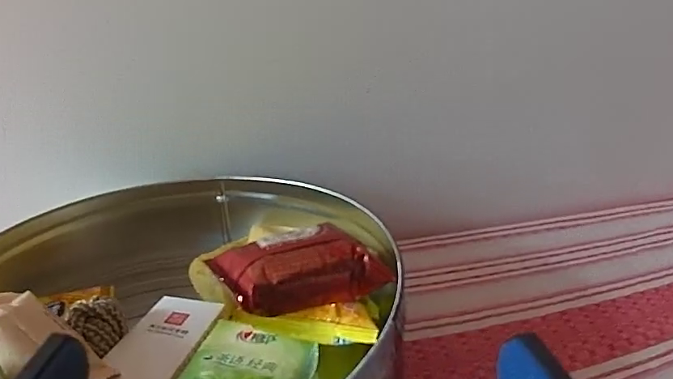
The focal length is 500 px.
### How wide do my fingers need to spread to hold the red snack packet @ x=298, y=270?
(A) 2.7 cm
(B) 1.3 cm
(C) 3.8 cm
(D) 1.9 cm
C

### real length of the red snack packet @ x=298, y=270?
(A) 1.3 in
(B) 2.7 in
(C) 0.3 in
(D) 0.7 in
B

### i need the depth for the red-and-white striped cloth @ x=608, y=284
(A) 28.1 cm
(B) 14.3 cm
A

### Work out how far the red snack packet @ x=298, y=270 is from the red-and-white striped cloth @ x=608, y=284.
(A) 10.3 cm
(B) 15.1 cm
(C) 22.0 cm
C

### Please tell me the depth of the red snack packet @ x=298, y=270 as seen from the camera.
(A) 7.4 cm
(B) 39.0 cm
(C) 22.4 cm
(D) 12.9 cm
C

